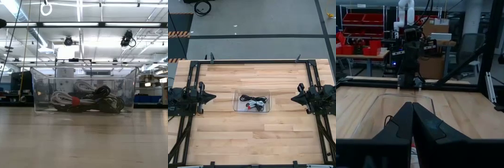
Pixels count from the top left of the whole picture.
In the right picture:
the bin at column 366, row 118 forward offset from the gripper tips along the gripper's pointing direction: 0.351 metres
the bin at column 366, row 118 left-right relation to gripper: Left
